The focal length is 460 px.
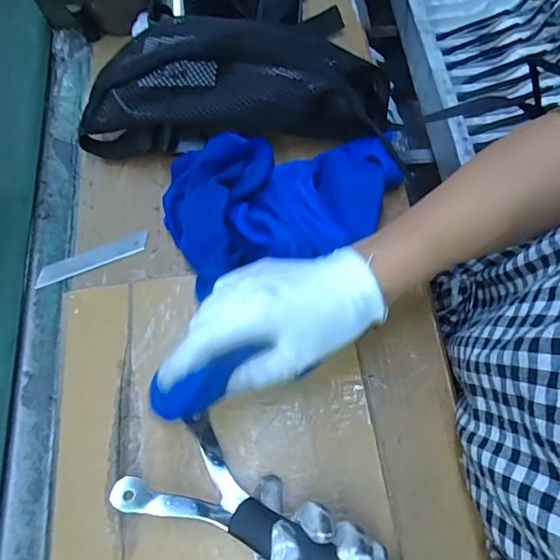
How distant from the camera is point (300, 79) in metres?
0.414

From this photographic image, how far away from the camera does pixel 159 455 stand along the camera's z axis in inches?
13.69

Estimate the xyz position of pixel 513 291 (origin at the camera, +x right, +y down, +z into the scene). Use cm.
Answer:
(16.8, 0.9, 32.9)

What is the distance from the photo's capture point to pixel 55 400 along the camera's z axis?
0.368m

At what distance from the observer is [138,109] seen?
0.417 metres

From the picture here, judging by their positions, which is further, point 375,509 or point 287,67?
point 287,67

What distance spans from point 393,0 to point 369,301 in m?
0.785

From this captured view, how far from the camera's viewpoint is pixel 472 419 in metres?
0.302

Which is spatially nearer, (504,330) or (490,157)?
(504,330)

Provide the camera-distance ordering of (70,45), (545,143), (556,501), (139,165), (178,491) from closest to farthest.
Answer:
(556,501) < (545,143) < (178,491) < (139,165) < (70,45)

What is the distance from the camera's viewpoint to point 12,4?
54.7 centimetres

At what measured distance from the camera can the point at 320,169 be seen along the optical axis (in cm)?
41.2

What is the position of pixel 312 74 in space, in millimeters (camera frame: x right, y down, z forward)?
(29, -184, 411)

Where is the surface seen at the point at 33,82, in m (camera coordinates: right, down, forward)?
(-0.271, -0.216, 0.504)

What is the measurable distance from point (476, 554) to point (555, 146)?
11.15 inches

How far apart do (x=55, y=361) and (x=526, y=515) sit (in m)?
0.350

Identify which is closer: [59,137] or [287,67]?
[287,67]

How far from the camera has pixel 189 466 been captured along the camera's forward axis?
343 millimetres

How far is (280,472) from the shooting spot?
34.2 cm

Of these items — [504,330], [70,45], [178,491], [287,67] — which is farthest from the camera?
[70,45]

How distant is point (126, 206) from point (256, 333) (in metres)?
0.230

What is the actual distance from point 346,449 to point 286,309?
138 mm

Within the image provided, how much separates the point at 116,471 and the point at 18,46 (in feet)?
1.578
